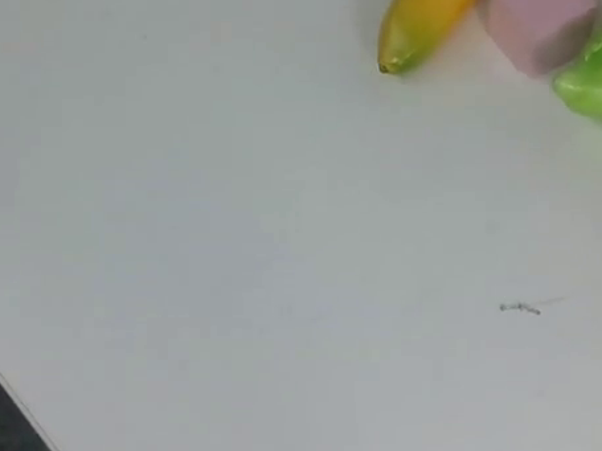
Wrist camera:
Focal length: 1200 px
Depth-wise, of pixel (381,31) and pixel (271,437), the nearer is pixel (271,437).
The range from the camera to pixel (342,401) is 49 cm.
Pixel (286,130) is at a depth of 56 cm.
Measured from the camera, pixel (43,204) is 55 cm away.
